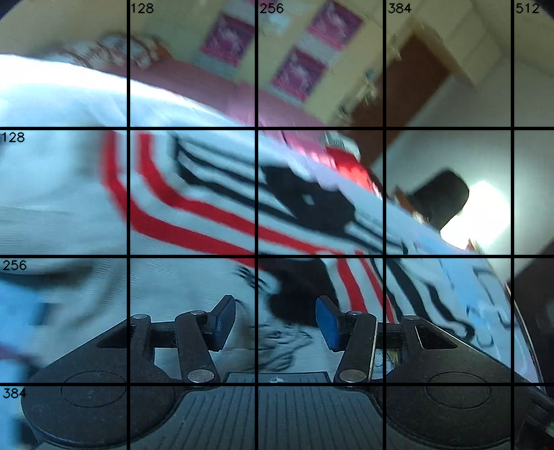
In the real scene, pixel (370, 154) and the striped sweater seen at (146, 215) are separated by 147 in, point to point.
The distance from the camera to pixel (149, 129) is 9 in.
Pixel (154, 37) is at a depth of 64 in.
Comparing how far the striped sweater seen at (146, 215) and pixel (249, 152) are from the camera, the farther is pixel (249, 152).
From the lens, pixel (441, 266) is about 18 in away.
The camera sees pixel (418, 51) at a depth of 89 in.
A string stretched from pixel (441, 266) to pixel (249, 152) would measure 17 in.
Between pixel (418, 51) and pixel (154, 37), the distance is 118 in.
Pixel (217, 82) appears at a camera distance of 59 in.
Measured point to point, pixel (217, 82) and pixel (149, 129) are 64 in apart.
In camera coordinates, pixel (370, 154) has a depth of 134 in.
